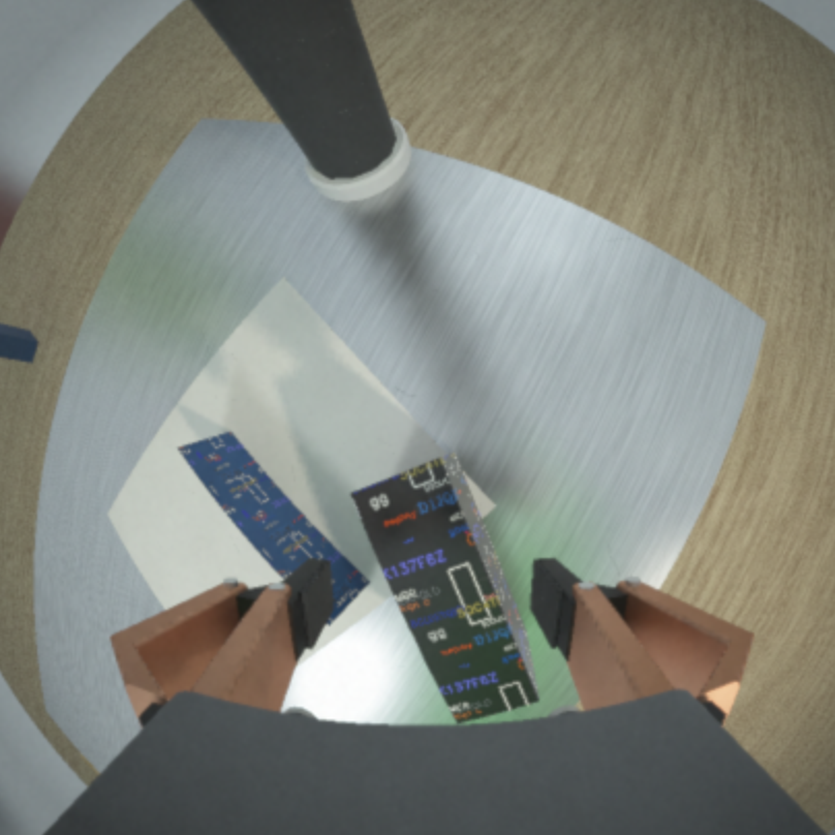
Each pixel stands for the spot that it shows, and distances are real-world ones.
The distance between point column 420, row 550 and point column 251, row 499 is 143 mm.
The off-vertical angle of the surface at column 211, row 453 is 19 deg.
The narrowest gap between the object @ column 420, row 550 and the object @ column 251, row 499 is 45 mm.
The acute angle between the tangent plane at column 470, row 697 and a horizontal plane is 0 deg.
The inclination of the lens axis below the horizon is 79 deg.
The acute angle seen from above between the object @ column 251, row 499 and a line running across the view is 43 deg.
